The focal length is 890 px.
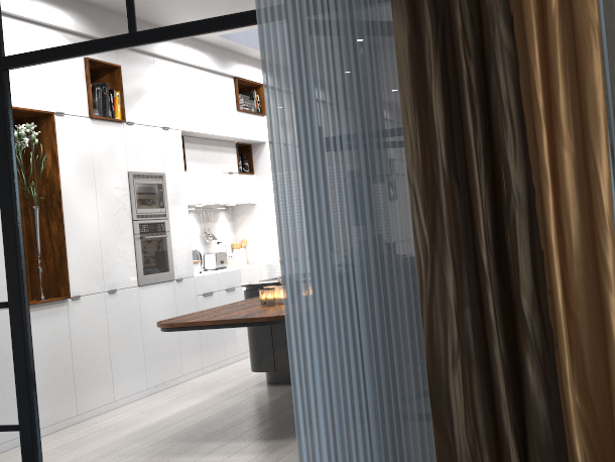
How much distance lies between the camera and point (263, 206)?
10.7 metres

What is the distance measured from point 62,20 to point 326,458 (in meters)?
2.09

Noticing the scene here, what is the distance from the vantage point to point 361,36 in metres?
3.01

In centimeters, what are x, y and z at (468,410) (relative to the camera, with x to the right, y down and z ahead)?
(50, 55, 276)

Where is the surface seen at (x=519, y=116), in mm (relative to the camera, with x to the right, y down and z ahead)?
(667, -360, 2765)

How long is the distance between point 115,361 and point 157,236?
1.24 meters

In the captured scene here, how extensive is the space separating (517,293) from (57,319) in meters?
4.87

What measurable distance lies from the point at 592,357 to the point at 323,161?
1.10 meters

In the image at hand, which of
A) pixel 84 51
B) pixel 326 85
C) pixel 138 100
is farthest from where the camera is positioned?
pixel 138 100

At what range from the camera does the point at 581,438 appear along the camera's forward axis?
2.66 metres

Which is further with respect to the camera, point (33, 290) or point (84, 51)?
point (33, 290)

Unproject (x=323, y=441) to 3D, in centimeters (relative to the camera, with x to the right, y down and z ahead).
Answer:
(6, 72, 309)

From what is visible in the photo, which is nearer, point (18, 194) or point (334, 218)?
point (334, 218)

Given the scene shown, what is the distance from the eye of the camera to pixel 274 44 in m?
3.13

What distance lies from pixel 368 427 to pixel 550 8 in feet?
4.90

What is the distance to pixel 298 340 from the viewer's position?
10.2 feet

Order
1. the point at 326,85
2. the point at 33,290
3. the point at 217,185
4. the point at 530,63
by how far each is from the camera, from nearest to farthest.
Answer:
the point at 530,63 < the point at 326,85 < the point at 33,290 < the point at 217,185

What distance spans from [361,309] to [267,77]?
2.85ft

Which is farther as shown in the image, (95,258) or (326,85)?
(95,258)

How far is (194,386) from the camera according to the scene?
26.7 ft

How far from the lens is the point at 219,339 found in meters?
9.17

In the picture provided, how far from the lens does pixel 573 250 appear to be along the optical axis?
8.87ft

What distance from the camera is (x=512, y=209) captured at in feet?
9.02
